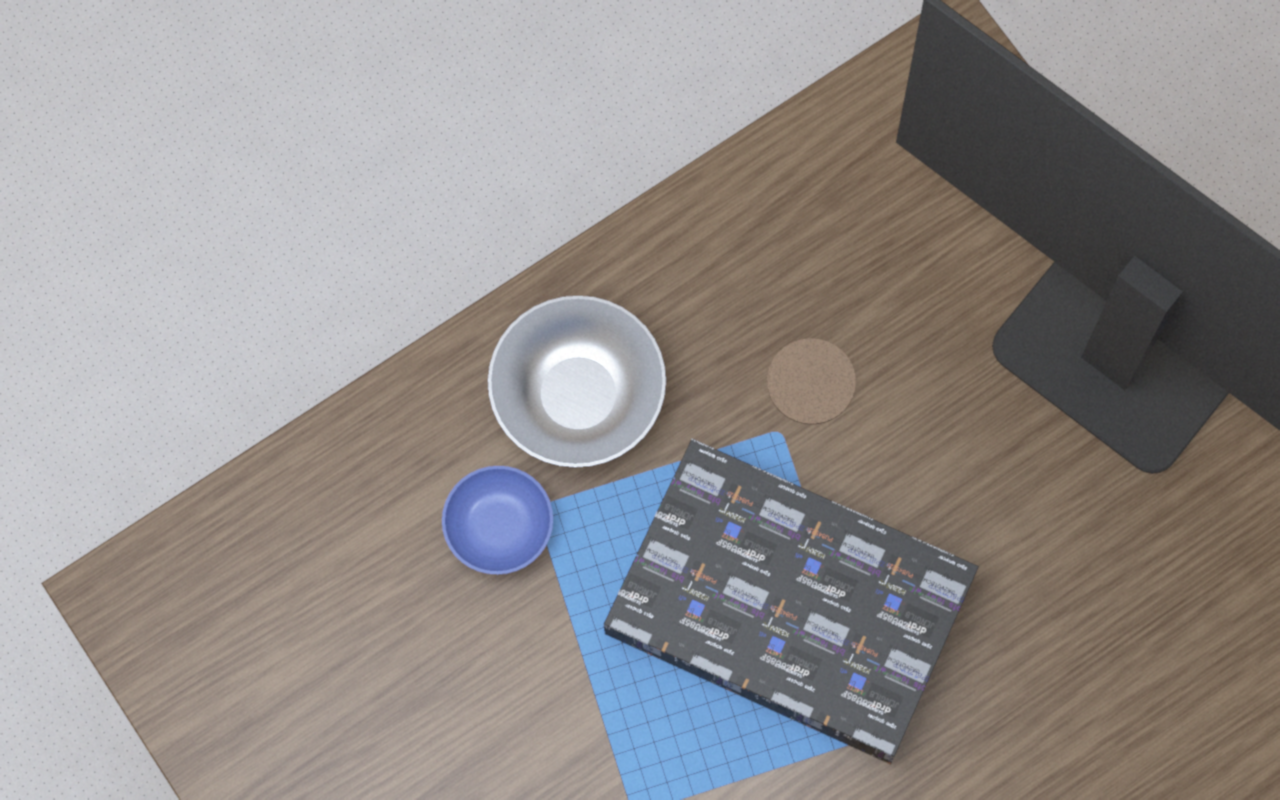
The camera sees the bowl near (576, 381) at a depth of 3.01 m.
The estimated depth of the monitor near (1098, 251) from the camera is 2.81 m.
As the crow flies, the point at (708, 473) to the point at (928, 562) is 0.23 m.
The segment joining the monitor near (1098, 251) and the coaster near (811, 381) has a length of 0.35 m.
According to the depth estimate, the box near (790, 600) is 2.90 m from the camera.
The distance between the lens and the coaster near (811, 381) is 3.01 m.
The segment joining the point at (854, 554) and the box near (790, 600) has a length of 0.08 m.
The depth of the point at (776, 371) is 3.01 m.
